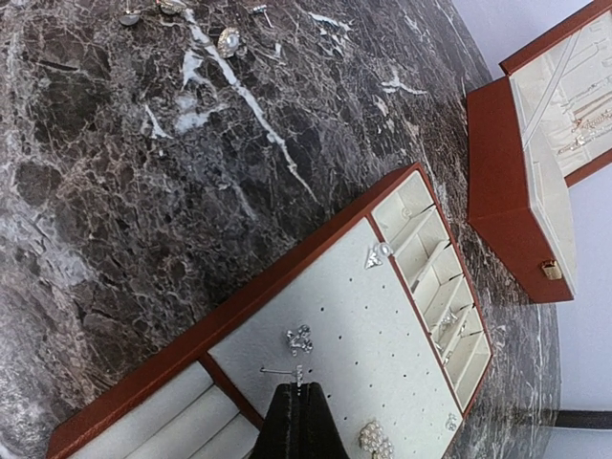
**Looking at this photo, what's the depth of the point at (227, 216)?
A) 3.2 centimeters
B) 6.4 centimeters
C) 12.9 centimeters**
C)

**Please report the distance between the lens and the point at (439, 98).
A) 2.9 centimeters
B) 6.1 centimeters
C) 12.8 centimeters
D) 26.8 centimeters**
D)

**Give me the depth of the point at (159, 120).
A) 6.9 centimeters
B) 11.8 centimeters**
B)

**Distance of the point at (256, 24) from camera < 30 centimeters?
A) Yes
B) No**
A)

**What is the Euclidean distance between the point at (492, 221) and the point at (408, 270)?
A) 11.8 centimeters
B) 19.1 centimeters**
A)

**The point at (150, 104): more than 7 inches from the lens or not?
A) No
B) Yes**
A)

